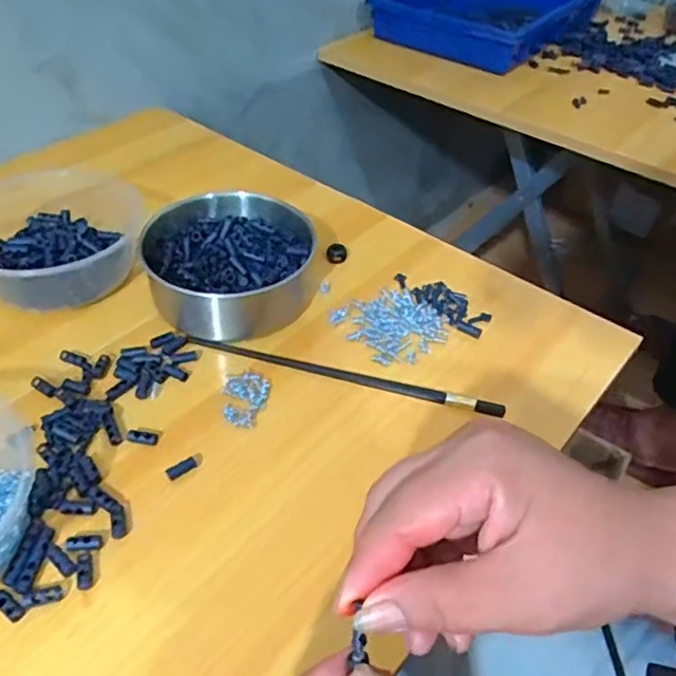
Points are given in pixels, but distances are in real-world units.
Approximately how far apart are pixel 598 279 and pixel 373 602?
1.084 m

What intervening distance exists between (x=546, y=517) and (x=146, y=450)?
26.3 centimetres

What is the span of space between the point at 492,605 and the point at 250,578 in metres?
0.172

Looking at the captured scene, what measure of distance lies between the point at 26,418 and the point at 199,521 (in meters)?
0.138

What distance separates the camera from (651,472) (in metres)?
0.947

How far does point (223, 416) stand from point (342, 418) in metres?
0.079

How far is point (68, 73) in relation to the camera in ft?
2.051

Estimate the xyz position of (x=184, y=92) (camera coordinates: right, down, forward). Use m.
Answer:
(-0.173, -0.277, 0.720)

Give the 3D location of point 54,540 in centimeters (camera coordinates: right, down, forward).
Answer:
(-15.5, 11.1, 34.9)

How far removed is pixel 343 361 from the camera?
1.507 ft

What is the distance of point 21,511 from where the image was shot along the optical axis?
0.344 metres

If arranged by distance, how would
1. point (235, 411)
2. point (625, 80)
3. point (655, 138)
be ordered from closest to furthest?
point (235, 411)
point (655, 138)
point (625, 80)

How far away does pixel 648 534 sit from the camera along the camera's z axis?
0.216 metres

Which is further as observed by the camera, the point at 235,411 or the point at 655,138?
the point at 655,138

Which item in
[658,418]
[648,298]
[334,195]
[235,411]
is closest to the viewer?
[235,411]

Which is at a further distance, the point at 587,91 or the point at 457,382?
the point at 587,91

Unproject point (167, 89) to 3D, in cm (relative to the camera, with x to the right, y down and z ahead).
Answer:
(-18.9, -27.5, 70.6)

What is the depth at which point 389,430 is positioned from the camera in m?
0.419

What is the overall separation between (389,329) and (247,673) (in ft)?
0.842

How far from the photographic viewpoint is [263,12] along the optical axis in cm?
74.2

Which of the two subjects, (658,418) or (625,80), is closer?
(625,80)

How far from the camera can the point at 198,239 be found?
50.3 centimetres

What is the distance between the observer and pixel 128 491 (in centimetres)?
37.5
